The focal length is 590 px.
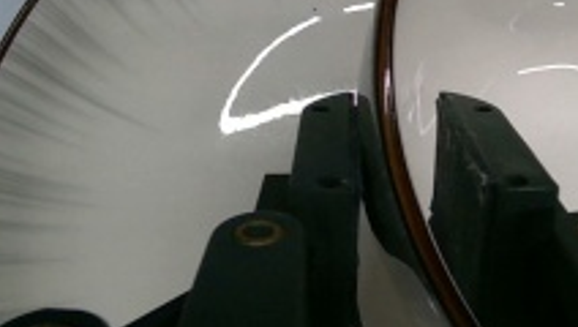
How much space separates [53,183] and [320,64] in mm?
65

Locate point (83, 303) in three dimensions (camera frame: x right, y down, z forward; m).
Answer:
(-0.040, 0.028, 0.123)

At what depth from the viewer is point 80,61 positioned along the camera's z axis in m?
0.126

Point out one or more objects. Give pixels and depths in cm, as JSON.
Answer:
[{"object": "round streaked grey plate", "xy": [148, 91], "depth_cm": 13.6}]

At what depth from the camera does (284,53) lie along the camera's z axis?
14.4cm

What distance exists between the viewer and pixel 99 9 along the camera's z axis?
126mm

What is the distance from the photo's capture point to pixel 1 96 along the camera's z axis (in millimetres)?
114

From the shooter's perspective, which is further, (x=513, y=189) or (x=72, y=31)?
(x=72, y=31)

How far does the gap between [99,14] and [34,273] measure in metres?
0.053

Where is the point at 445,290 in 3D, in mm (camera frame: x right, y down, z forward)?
(17, 14, 64)

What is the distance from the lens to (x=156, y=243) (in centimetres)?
13.2

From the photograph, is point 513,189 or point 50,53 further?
point 50,53

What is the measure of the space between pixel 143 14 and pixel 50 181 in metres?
0.041

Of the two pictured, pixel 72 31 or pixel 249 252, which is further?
pixel 72 31

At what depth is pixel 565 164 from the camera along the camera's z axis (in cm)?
13.7

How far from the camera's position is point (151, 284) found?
129mm

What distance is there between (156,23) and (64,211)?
45 millimetres

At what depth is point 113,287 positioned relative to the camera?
0.127 metres
